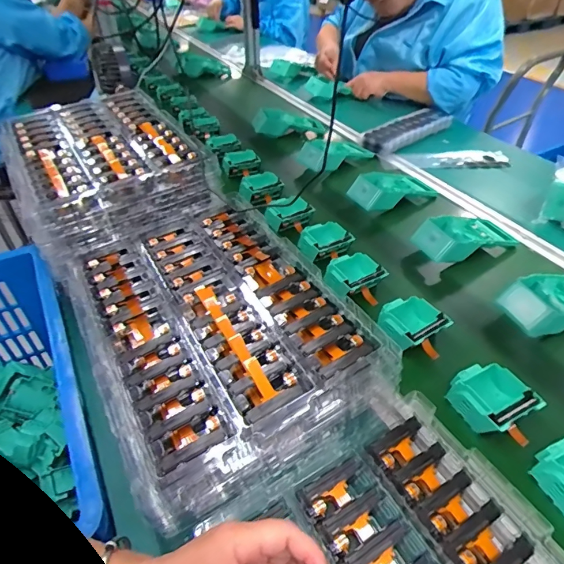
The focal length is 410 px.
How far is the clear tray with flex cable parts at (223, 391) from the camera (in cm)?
50.5
